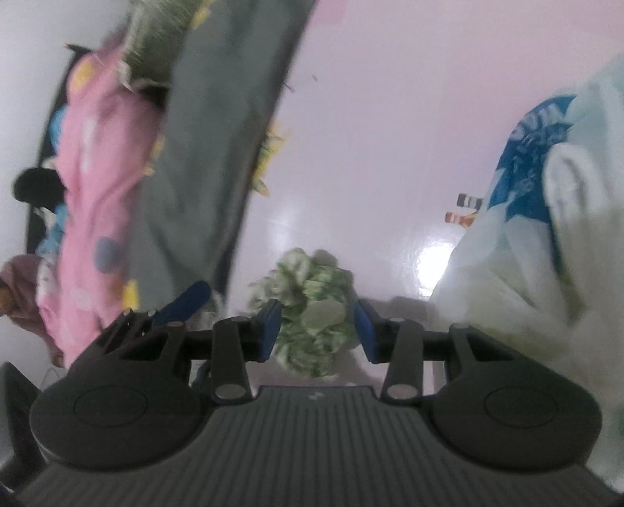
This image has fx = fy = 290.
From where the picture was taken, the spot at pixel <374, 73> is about eight inches away.
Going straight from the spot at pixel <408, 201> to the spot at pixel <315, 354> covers four inches.
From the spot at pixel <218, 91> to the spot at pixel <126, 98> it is eleven inches.
